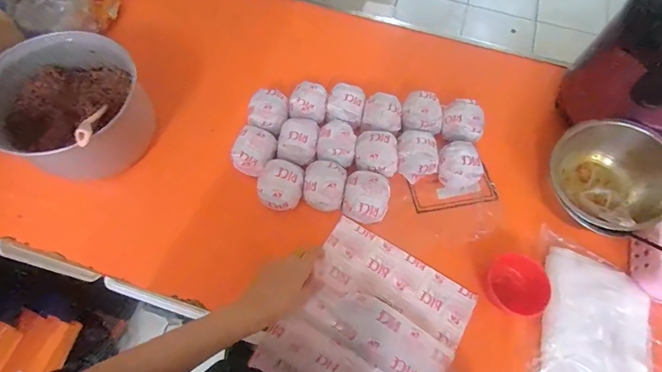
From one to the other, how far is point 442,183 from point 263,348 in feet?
1.313

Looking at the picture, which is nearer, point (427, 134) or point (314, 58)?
point (427, 134)

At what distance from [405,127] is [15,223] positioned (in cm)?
70.7

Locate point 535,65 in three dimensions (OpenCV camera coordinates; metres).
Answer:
(0.437, -0.259, 0.759)

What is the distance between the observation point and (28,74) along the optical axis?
0.591 metres

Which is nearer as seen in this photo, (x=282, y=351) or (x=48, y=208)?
(x=282, y=351)

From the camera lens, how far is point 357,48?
0.810 metres

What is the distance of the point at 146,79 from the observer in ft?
2.433

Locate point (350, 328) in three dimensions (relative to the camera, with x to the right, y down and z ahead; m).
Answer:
(0.026, 0.195, 0.484)

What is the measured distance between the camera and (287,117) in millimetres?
645

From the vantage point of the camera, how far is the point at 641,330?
51.0cm

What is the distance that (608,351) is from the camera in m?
0.473

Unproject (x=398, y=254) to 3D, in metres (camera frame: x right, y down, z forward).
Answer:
(0.109, 0.112, 0.576)

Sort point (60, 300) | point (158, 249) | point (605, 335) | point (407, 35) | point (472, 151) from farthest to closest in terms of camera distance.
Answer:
point (60, 300) > point (407, 35) > point (158, 249) > point (472, 151) > point (605, 335)

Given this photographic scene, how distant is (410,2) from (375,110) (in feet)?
5.993

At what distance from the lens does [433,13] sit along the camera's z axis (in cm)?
213.4

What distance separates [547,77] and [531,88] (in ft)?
0.123

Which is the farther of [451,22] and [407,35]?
[451,22]

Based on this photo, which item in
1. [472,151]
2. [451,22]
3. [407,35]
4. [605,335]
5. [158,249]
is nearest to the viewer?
[605,335]

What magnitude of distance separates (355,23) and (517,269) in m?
0.599

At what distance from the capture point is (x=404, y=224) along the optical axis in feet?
1.988

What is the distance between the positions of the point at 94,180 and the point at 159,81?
241 millimetres

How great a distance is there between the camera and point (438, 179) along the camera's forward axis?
0.631 metres
